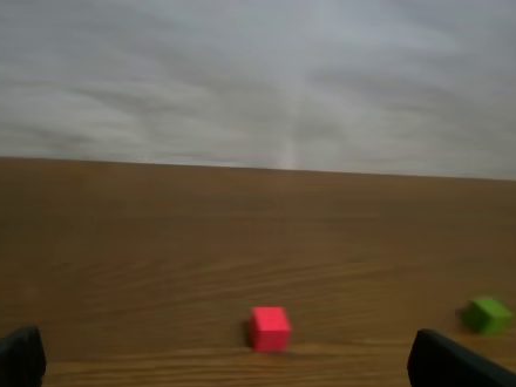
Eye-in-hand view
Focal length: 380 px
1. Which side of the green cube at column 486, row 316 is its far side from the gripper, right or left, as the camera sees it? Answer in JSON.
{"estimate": "right"}
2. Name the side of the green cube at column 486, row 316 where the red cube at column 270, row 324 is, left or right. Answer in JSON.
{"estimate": "left"}
